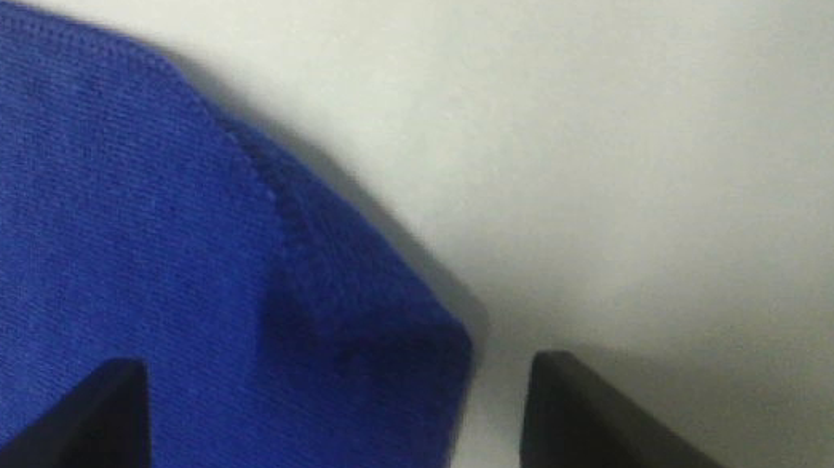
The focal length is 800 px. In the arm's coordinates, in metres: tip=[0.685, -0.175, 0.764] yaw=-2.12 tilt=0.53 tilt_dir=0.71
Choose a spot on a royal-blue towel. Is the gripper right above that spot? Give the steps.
Royal-blue towel: pixel (43, 211)
Where the gripper would land: (387, 369)
Offset right in the picture ≈ -0.078 m
Offset up in the picture ≈ 0.019 m
Picture right, in the arm's axes = (cos(yaw), sin(yaw)) = (cos(-2.12), sin(-2.12)) = (-0.522, -0.853)
Picture up, in the arm's axes = (-sin(yaw), cos(yaw)) = (0.853, -0.522)
Move = offset right × picture right + offset up × picture up = -0.078 × (-0.522, -0.853) + 0.019 × (0.853, -0.522) = (0.057, 0.057) m
Target = tip + move = (0.685, -0.175) + (0.057, 0.057) = (0.742, -0.118) m
Distance to move = √(0.057² + 0.057²) = 0.081 m
Lined up (within 0.02 m)? 0.081 ≥ 0.02, so no
